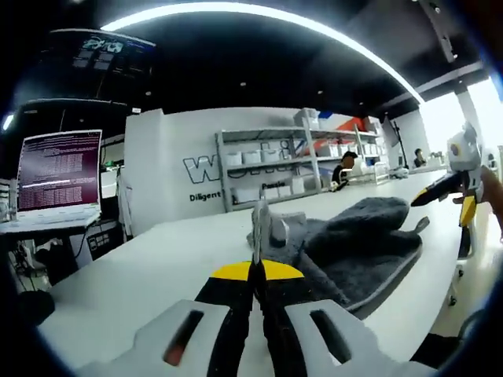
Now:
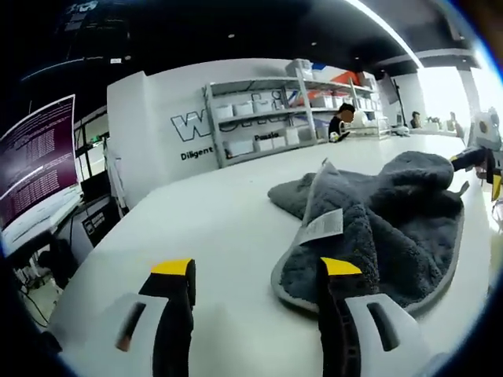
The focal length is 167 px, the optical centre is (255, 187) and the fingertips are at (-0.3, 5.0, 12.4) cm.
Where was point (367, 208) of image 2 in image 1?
[301, 250]
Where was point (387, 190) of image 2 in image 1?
[320, 235]
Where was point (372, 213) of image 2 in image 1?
[303, 254]
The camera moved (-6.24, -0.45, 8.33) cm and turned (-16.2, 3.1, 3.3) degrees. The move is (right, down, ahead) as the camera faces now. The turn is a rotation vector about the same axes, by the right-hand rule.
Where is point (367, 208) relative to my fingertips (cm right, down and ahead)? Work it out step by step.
In image 1: (301, 250)
Lens distortion: too large to triangulate
Estimated depth ≈ 14.4 cm
Right of the camera ≈ 11.7 cm
Down from the camera ≈ 2.2 cm
Offset = (right, down, depth) − fingertips = (11.7, 2.2, 14.4) − (-0.3, 5.0, 12.4) = (12.0, -2.8, 2.0) cm
Between the fingers? no
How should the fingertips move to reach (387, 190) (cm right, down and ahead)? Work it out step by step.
In image 1: (320, 235)
Lens distortion: too large to triangulate
Estimated depth ≈ 13.7 cm
Right of the camera ≈ 14.2 cm
Down from the camera ≈ 0.3 cm
Offset = (right, down, depth) − fingertips = (14.2, 0.3, 13.7) − (-0.3, 5.0, 12.4) = (14.5, -4.7, 1.3) cm
Between the fingers? no
